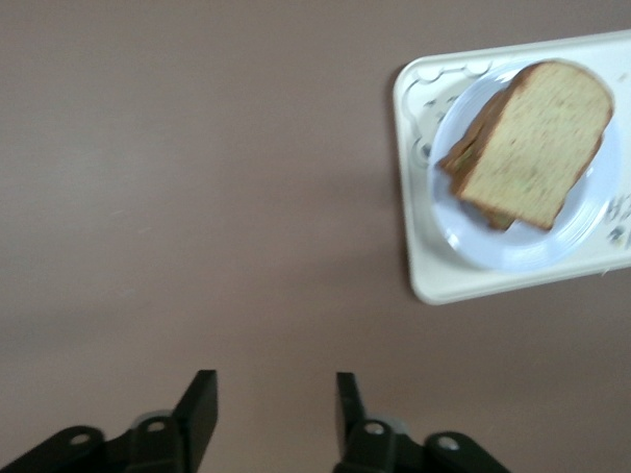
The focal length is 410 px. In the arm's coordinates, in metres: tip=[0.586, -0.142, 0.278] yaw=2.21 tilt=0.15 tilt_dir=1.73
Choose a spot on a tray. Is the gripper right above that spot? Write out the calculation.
Tray: at (433, 280)
Where the gripper would land: (257, 271)
Offset right in the picture ≈ 0.204 m
Offset up in the picture ≈ -0.020 m
Picture right, in the arm's axes = (cos(yaw), sin(yaw)) = (cos(2.21), sin(2.21)) = (-0.597, 0.803)
Picture up, in the arm's axes = (-sin(yaw), cos(yaw)) = (-0.803, -0.597)
Move = offset right * picture right + offset up * picture up = 0.204 * (-0.597, 0.803) + (-0.020) * (-0.803, -0.597) = (-0.106, 0.176) m
Goal = tip + move = (0.586, -0.142) + (-0.106, 0.176) = (0.480, 0.034) m
Length of the move = sqrt((-0.106)^2 + 0.176^2) = 0.205 m
Lined up (within 0.02 m)? 0.205 >= 0.02, so no
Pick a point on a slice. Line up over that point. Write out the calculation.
Slice: at (535, 142)
Where the gripper would land: (257, 271)
Offset right in the picture ≈ 0.262 m
Offset up in the picture ≈ 0.128 m
Picture right, in the arm's axes = (cos(yaw), sin(yaw)) = (cos(2.21), sin(2.21)) = (-0.597, 0.803)
Picture up, in the arm's axes = (-sin(yaw), cos(yaw)) = (-0.803, -0.597)
Move = offset right * picture right + offset up * picture up = 0.262 * (-0.597, 0.803) + 0.128 * (-0.803, -0.597) = (-0.259, 0.134) m
Goal = tip + move = (0.586, -0.142) + (-0.259, 0.134) = (0.327, -0.008) m
Length of the move = sqrt((-0.259)^2 + 0.134^2) = 0.292 m
Lined up already (within 0.02 m)? 0.292 >= 0.02, so no
